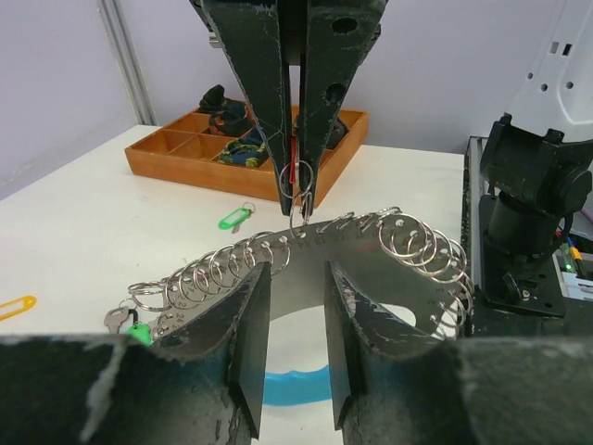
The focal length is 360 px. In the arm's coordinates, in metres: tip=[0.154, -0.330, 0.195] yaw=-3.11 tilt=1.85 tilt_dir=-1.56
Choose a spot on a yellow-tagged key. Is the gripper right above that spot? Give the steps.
Yellow-tagged key: at (23, 303)
Where the gripper would land: (296, 268)
Error right in the image ≈ -0.323 m
Error up in the image ≈ 0.165 m (measured in the arm's xy plane; from this camera angle, the point appears below the landing spot)
Image right, in the arm's axes = (cos(yaw), sin(yaw)) = (cos(-3.11), sin(-3.11)) = (-1.000, -0.032)
Image up, in the arm's axes = (-sin(yaw), cos(yaw)) = (0.032, -1.000)
Move = error right * image right + error up * image up = -0.323 * (-1.000, -0.032) + 0.165 * (0.032, -1.000) = (0.328, -0.155) m
Target = tip + move = (0.154, -0.330) + (0.328, -0.155) = (0.482, -0.485) m
Distance to move = sqrt(0.328^2 + (-0.155)^2) = 0.363 m
Lined up (within 0.02 m)? 0.363 >= 0.02, so no
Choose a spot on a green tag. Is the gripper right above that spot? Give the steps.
Green tag: at (242, 213)
Where the gripper would land: (296, 268)
Error right in the image ≈ -0.095 m
Error up in the image ≈ 0.312 m
Image right, in the arm's axes = (cos(yaw), sin(yaw)) = (cos(-3.11), sin(-3.11)) = (-1.000, -0.032)
Image up, in the arm's axes = (-sin(yaw), cos(yaw)) = (0.032, -1.000)
Move = error right * image right + error up * image up = -0.095 * (-1.000, -0.032) + 0.312 * (0.032, -1.000) = (0.105, -0.309) m
Target = tip + move = (0.154, -0.330) + (0.105, -0.309) = (0.259, -0.639) m
Distance to move = sqrt(0.105^2 + (-0.309)^2) = 0.326 m
Lined up (within 0.02 m)? 0.326 >= 0.02, so no
